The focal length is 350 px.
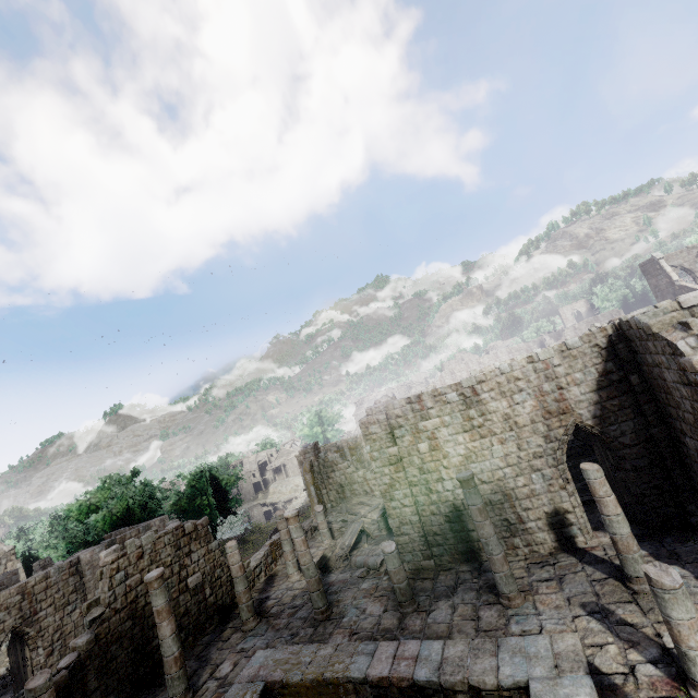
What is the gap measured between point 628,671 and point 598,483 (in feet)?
13.3

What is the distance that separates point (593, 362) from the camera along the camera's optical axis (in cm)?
1255

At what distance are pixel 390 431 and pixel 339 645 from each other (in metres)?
7.27

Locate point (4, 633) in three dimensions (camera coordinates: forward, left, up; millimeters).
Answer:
(18094, 17839, -14729)

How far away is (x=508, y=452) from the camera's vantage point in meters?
13.5

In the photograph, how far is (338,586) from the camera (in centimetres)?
1532

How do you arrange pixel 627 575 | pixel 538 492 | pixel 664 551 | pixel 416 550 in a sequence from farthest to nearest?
pixel 416 550 > pixel 538 492 > pixel 664 551 > pixel 627 575

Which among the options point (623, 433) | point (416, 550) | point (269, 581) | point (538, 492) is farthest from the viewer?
point (269, 581)

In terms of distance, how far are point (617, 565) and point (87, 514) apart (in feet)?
170

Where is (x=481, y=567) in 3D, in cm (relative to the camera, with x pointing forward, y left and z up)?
(1322, -502, -828)

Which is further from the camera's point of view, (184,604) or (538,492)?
(184,604)

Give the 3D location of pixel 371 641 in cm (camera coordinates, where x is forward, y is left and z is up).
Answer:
(1045, -67, -877)

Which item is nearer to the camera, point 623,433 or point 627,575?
point 627,575

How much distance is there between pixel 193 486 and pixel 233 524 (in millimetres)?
40489

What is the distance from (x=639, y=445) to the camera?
468 inches

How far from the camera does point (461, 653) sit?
29.2 ft

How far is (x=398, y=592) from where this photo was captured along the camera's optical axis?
12.0 m

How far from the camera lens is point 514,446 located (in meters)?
13.4

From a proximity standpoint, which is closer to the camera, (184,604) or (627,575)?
(627,575)

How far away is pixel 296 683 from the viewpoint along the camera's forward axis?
9930mm

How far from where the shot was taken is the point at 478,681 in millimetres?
8055

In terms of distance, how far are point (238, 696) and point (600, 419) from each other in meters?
14.5

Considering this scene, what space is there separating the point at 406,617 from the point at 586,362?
10.8m
